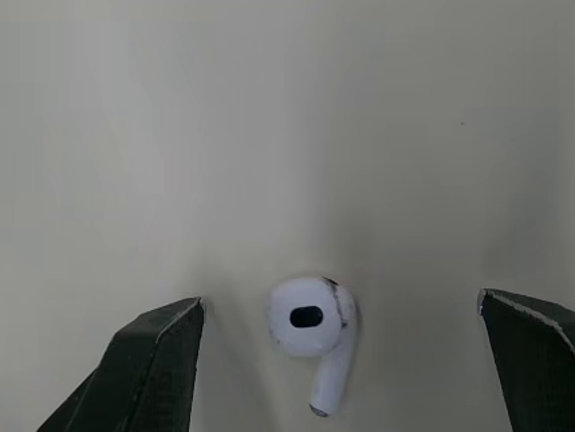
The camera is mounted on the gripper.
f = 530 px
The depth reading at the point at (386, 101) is 95 millimetres.
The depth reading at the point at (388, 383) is 105 millimetres.
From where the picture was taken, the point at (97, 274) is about 103 millimetres away.
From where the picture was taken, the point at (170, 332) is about 85 millimetres away.
